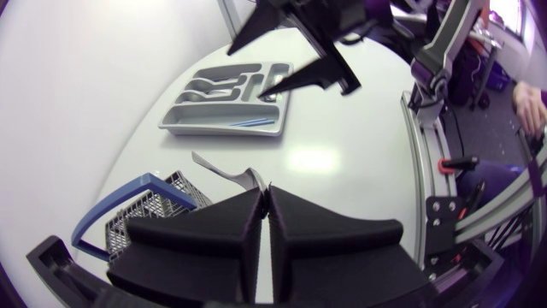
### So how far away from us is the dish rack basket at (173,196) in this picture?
20.9 centimeters

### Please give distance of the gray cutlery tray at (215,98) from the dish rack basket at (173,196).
41.0 centimeters

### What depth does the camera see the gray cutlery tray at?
56.9 centimeters

